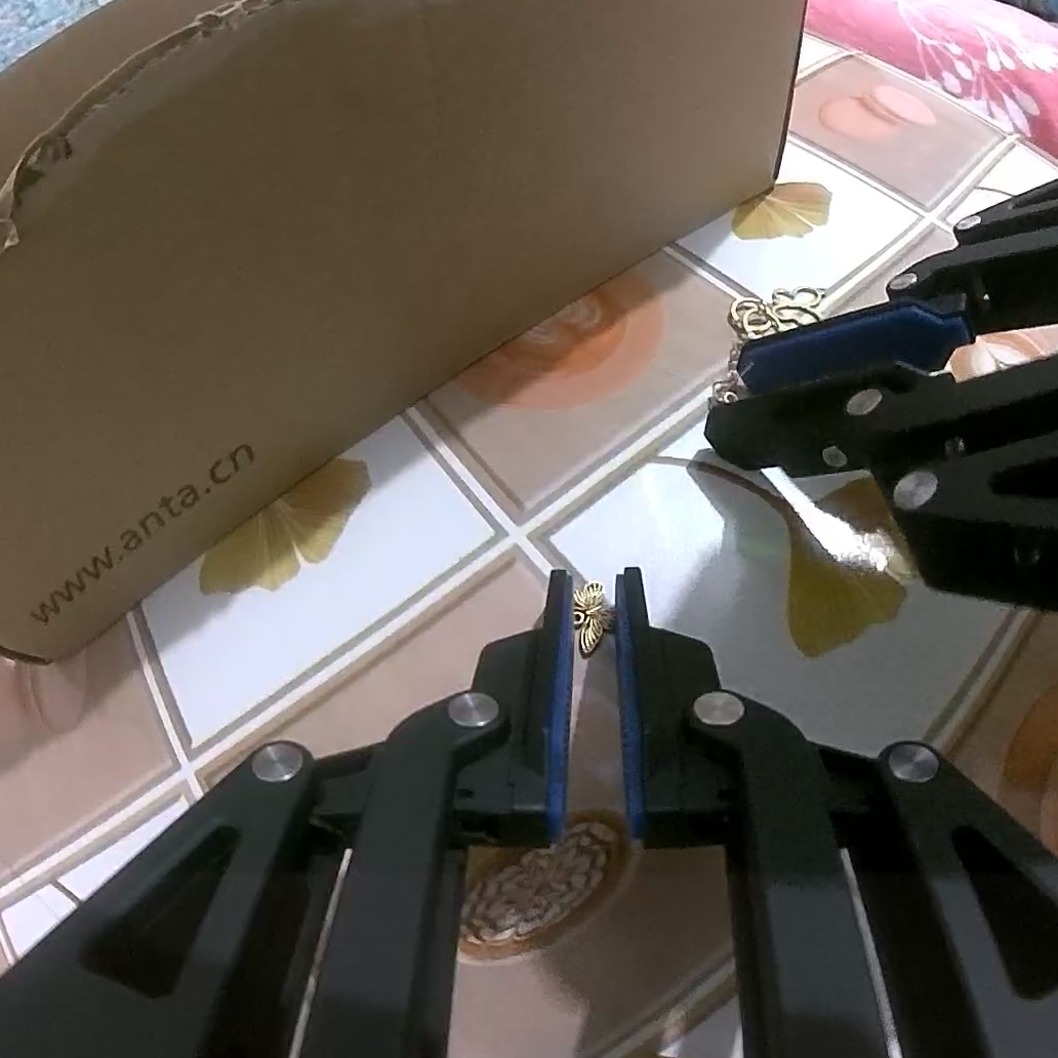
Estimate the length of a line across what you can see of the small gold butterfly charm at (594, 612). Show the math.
Actual size ≈ 1.5 cm
Opposite edges: (594, 581), (594, 652)
Size in the image = 652 − 581 = 71 px
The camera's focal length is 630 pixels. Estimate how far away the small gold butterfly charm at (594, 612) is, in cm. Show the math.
Depth = focal length × actual size / size in the image = 630 × 1.5 / 71 = 13.3 cm
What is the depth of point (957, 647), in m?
0.119
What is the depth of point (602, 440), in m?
0.156
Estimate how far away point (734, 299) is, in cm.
18.5
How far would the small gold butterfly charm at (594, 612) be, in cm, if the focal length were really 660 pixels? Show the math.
Depth = focal length × actual size / size in the image = 660 × 1.5 / 71 = 13.9 cm
